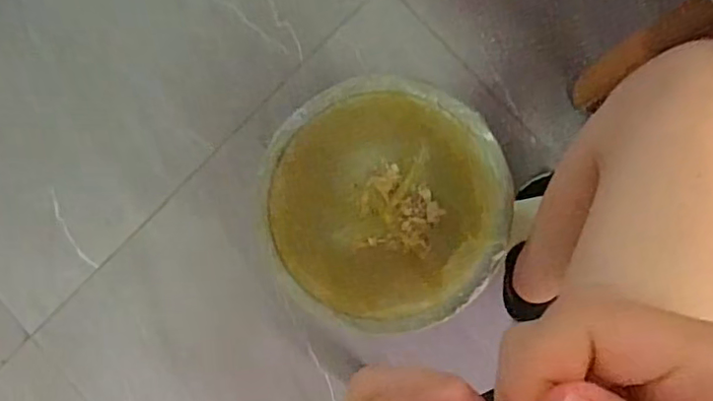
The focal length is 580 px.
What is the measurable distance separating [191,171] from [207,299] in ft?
0.69

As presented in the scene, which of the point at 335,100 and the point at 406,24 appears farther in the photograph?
the point at 406,24

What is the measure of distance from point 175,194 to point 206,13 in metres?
0.29

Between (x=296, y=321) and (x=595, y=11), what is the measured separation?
0.61 meters

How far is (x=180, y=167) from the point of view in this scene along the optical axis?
3.023 ft

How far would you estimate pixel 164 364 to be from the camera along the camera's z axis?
926 millimetres

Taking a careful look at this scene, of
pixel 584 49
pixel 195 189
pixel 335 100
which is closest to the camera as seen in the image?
pixel 335 100

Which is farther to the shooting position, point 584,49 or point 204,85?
point 204,85

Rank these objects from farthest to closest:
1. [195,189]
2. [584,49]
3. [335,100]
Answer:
[195,189] > [584,49] > [335,100]

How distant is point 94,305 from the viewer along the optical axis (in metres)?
0.93

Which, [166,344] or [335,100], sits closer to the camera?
[335,100]

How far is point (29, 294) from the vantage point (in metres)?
0.94

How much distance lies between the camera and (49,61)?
945 millimetres

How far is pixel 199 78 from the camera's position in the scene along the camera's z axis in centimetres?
92.7

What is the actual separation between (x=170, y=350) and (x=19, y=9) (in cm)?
61.5

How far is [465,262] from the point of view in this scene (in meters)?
0.61

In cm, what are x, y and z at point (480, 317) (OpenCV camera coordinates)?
(17.1, 16.6, 81.2)

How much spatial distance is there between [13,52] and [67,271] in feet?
1.23

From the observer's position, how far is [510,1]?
2.761ft

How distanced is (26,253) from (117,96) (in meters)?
0.32

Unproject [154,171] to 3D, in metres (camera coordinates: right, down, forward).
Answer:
(-0.331, -0.045, 0.920)

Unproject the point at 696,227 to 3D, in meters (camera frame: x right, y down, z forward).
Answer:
(0.199, 0.017, 0.356)

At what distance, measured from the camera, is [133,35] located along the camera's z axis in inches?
36.68
